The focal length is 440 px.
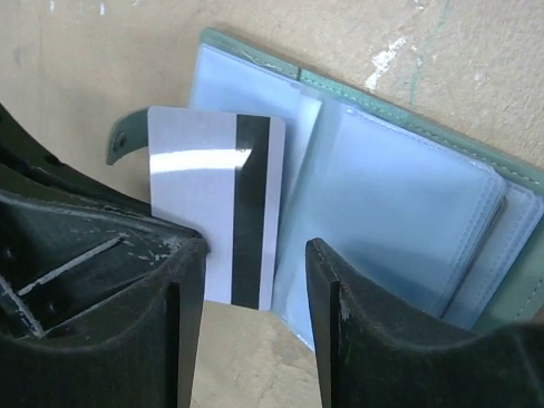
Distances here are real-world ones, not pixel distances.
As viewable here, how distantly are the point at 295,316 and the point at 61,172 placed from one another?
12.0 cm

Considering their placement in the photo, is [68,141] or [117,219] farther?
[68,141]

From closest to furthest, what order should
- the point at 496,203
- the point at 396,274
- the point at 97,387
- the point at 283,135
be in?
the point at 97,387, the point at 496,203, the point at 396,274, the point at 283,135

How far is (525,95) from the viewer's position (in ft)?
0.388

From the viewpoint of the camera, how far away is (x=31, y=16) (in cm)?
32.3

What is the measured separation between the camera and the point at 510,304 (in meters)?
0.124

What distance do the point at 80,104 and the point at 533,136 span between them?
27.0 cm

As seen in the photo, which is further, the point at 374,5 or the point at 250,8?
the point at 250,8

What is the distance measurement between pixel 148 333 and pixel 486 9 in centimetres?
12.0

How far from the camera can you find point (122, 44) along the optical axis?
246 mm

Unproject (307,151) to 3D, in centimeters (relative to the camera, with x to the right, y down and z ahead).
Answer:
(1.3, -1.9, 16.0)

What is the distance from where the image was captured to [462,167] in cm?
12.0

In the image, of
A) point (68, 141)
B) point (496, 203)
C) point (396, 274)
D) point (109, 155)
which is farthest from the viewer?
point (68, 141)

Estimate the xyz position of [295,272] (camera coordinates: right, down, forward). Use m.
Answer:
(0.009, 0.027, 0.173)

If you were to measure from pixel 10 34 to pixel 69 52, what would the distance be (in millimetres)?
114

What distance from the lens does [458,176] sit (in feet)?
0.397

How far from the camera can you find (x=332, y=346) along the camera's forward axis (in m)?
0.096

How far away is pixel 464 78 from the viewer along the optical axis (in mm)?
128

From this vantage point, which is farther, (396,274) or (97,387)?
(396,274)

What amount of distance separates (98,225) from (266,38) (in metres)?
0.103

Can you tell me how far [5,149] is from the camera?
18.2cm

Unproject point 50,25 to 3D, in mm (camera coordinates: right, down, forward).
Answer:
(-158, -128, 303)

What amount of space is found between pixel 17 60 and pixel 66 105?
0.098m
